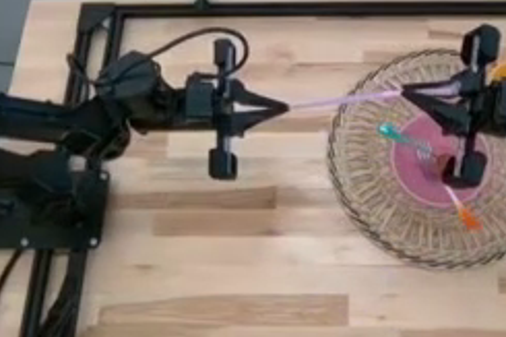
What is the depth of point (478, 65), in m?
0.79
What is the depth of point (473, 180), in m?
0.74
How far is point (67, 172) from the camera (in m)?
0.92
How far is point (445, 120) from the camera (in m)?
0.79
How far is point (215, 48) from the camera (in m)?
0.83
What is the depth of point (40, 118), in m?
0.78
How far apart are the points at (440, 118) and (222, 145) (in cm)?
28.3
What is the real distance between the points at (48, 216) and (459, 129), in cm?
59.9
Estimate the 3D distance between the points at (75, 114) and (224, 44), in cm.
20.5
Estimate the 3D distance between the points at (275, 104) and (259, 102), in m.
0.02
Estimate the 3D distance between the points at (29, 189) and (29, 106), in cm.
15.9
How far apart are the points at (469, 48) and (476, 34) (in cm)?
3.5
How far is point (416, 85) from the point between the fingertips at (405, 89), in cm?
1.3
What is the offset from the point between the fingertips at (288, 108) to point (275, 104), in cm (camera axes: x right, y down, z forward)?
-1.5, -0.5, -0.5
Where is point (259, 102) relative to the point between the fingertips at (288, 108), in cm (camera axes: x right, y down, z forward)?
-3.6, -0.8, -0.5
